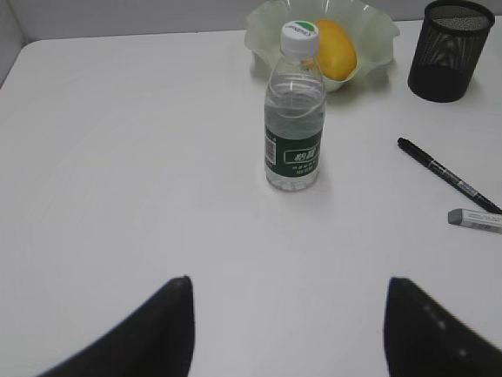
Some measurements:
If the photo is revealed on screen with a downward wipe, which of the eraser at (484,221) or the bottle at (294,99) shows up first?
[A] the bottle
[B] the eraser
[A] the bottle
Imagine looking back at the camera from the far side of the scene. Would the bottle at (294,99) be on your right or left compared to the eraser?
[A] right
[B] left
[A] right
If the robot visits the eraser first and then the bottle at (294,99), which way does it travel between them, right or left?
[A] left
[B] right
[A] left
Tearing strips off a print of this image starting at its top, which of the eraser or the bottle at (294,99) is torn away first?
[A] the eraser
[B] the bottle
[B] the bottle
